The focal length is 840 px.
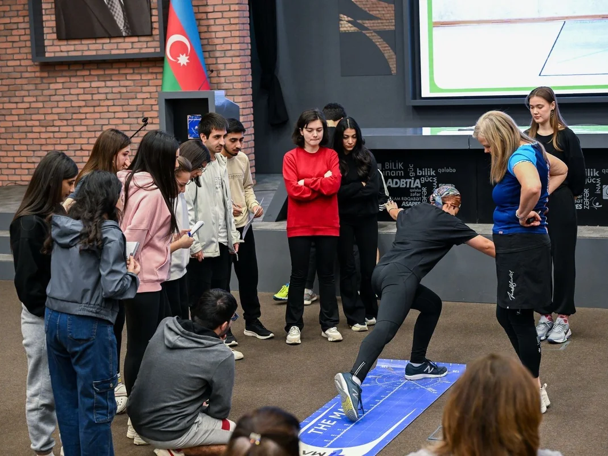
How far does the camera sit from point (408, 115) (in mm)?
9297

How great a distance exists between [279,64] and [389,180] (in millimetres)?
3205

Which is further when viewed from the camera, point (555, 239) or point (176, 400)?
point (555, 239)

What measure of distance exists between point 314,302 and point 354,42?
3713 millimetres

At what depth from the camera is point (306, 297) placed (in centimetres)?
673

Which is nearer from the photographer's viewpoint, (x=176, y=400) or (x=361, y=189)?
(x=176, y=400)

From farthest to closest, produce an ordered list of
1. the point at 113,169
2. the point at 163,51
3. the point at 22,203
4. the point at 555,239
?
the point at 163,51, the point at 555,239, the point at 113,169, the point at 22,203

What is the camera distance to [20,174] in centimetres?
992

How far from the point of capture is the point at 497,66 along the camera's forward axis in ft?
29.2

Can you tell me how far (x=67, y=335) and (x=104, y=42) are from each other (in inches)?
254

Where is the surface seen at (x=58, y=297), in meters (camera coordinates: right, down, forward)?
(-0.95, 0.27, 3.27)

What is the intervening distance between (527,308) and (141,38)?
6.15 meters

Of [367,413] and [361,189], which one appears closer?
[367,413]

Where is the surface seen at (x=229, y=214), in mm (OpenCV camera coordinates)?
(-463, -83, 5218)

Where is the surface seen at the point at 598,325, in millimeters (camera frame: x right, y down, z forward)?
(2013, 669, 5745)

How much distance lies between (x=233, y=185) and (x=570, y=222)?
221 centimetres

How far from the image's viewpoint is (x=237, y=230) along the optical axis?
553 centimetres

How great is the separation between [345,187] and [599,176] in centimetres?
214

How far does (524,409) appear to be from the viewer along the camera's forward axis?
1.81 metres

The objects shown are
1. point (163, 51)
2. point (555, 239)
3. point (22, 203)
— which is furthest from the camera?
point (163, 51)

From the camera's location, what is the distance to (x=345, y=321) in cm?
610

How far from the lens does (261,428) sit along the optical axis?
71.3 inches

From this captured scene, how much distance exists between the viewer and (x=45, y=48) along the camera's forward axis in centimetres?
935
